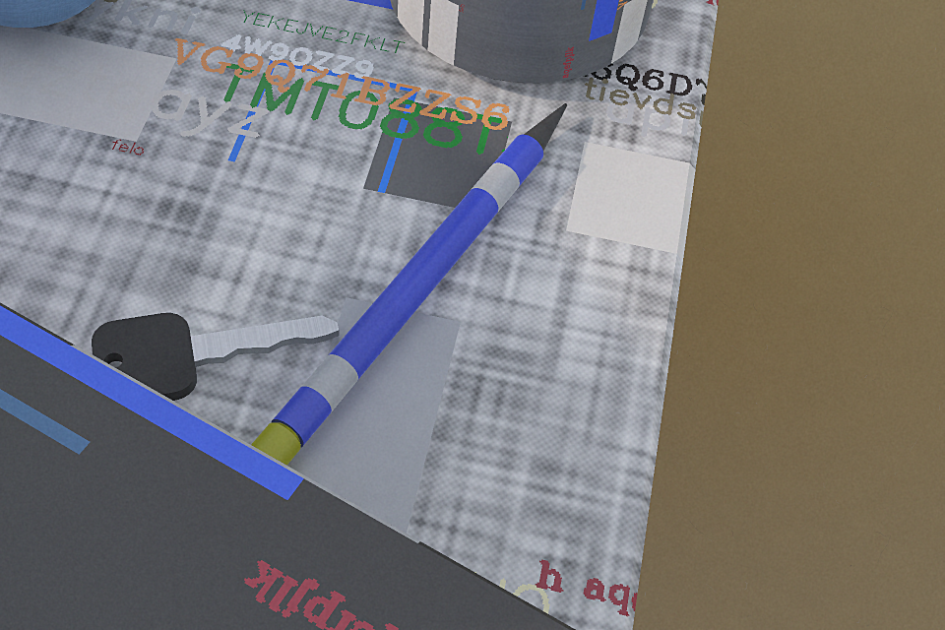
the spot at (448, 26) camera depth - 33.2 centimetres
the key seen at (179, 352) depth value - 28.7 centimetres
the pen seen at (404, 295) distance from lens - 29.4 centimetres
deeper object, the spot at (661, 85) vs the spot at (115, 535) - the spot at (661, 85)
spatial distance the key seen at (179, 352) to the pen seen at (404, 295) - 5.2 centimetres
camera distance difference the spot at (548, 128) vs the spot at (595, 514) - 5.5 centimetres
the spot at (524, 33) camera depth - 32.6 centimetres
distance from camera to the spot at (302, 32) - 35.3 centimetres
